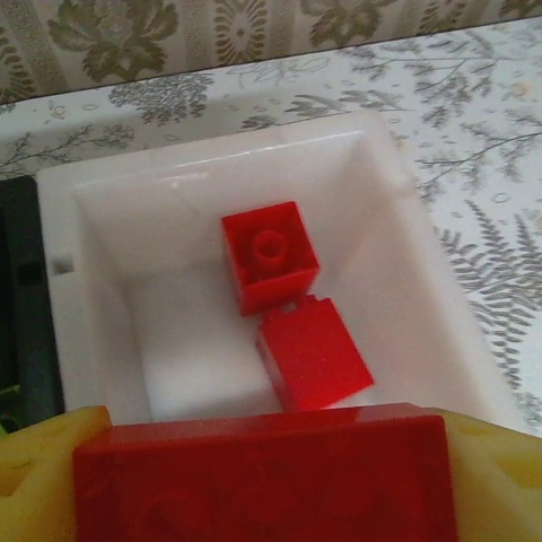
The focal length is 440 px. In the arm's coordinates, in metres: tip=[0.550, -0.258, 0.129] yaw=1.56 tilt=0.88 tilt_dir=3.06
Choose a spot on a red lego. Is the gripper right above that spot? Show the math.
Red lego: at (267, 475)
Where the gripper would land: (266, 432)
Offset right in the picture ≈ -0.003 m
Offset up in the picture ≈ -0.009 m
Picture right, in the arm's axes = (cos(yaw), sin(yaw)) = (cos(1.56), sin(1.56)) = (0.011, 1.000)
Picture up, in the arm's axes = (-sin(yaw), cos(yaw)) = (-1.000, 0.011)
Move = offset right × picture right + offset up × picture up = -0.003 × (0.011, 1.000) + (-0.009) × (-1.000, 0.011) = (0.009, -0.003) m
Goal = tip + move = (0.550, -0.258) + (0.009, -0.003) = (0.559, -0.261) m
Length of the move = √(0.009² + (-0.003)²) = 0.009 m
Lined up (within 0.02 m)? 0.009 < 0.02, so yes
